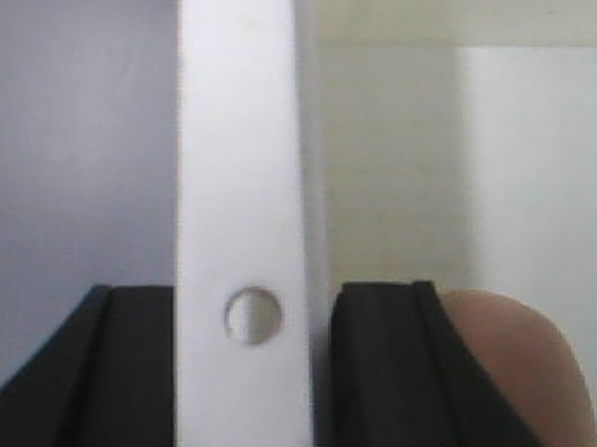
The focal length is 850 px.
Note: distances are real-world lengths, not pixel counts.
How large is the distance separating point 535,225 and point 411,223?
49 mm

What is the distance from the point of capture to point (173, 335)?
10.0cm

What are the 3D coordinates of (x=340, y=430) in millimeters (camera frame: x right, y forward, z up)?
(5, 96, -22)

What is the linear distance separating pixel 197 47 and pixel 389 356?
0.043 meters

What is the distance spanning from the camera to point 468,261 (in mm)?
329

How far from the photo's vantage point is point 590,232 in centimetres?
33.8

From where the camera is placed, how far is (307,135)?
0.340 feet

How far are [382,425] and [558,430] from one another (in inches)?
4.99

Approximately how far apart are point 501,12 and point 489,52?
33mm

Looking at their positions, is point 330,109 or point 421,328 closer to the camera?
point 421,328

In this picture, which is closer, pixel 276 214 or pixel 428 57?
pixel 276 214

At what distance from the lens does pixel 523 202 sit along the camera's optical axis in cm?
33.7

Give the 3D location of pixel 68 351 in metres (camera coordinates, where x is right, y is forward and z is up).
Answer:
(-0.026, 0.097, -0.014)

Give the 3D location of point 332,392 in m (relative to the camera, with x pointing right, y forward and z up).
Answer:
(0.004, 0.101, -0.019)

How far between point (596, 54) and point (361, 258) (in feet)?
0.428

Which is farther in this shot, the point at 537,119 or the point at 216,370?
the point at 537,119

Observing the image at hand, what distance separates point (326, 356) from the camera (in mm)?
103

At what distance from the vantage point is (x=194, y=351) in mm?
91

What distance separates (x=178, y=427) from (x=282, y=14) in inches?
1.94

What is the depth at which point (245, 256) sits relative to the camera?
95 millimetres

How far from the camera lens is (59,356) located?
0.096m
